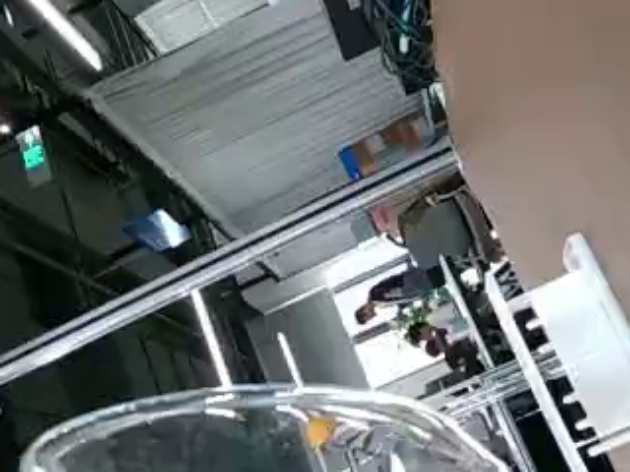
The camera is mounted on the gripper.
(1) Given 7cm, is the spot at (418, 469) nearer the camera than that? Write 1 for yes and 0 for no.
Solution: 0
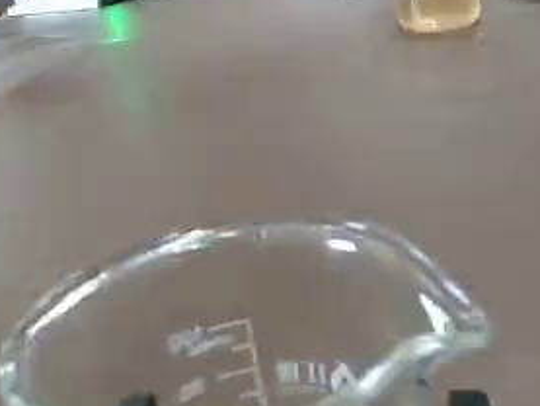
(2) Given 30cm, is the spot at (10, 137) nearer the camera than that? Write 1 for yes and 0 for no.
Solution: 0
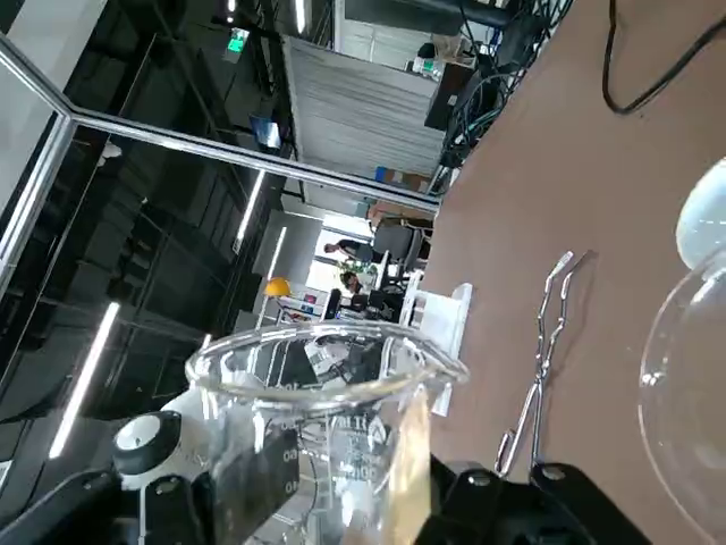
(3) Given 10cm, is the spot at (681, 51) nearer the camera than that? Write 1 for yes and 0 for no.
Solution: 0
